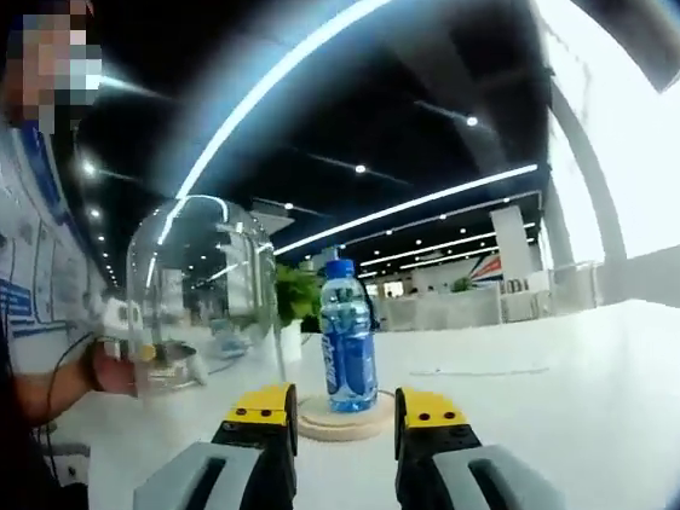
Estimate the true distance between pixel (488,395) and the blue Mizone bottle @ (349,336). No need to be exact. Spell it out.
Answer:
Twenty-three centimetres.
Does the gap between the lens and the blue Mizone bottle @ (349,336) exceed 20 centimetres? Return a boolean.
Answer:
True
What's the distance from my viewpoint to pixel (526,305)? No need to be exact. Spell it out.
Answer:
Two hundred thirty-five centimetres.
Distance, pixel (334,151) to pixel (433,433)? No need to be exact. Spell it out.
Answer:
Three hundred thirty-six centimetres.
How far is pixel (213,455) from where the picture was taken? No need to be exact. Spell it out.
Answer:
Five centimetres.
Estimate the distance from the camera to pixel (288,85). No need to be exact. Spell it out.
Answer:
Two hundred six centimetres.
